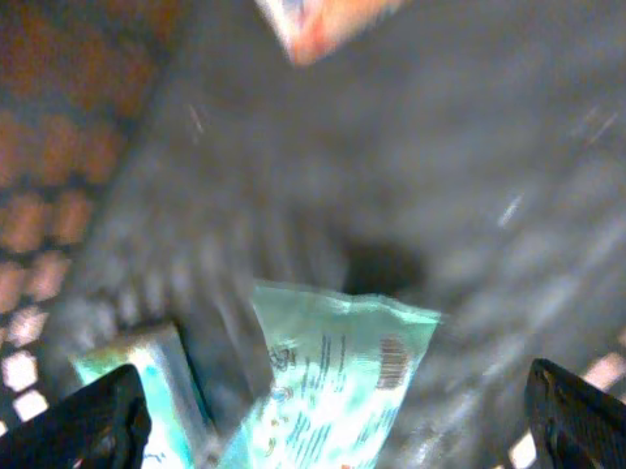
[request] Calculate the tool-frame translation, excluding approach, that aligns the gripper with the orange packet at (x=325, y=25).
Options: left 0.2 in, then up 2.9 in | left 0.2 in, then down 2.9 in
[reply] left 0.2 in, then up 2.9 in
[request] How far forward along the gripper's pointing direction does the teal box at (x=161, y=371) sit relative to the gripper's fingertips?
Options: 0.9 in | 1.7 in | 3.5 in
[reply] 3.5 in
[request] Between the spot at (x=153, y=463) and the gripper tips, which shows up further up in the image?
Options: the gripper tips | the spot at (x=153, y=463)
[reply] the gripper tips
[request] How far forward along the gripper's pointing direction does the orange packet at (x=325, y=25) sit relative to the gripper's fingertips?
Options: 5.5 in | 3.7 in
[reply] 5.5 in
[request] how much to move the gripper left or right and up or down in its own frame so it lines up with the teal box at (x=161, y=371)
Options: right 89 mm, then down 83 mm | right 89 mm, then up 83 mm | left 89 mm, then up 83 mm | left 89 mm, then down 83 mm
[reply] left 89 mm, then down 83 mm
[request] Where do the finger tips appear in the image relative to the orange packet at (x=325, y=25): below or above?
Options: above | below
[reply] below
